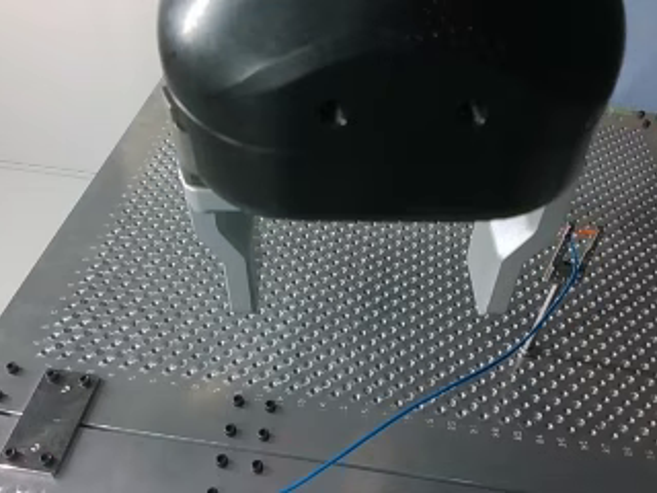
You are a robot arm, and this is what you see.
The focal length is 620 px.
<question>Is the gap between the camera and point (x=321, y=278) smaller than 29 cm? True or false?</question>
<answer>false</answer>
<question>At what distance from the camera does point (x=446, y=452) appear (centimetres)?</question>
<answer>roughly 54.8 cm</answer>
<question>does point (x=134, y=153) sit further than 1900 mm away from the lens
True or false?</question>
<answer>false</answer>
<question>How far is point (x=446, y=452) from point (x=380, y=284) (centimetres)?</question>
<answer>roughly 21.2 cm</answer>
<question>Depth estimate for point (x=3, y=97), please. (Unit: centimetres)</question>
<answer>roughly 175.0 cm</answer>
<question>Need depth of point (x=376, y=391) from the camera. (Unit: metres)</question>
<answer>roughly 0.591 m</answer>
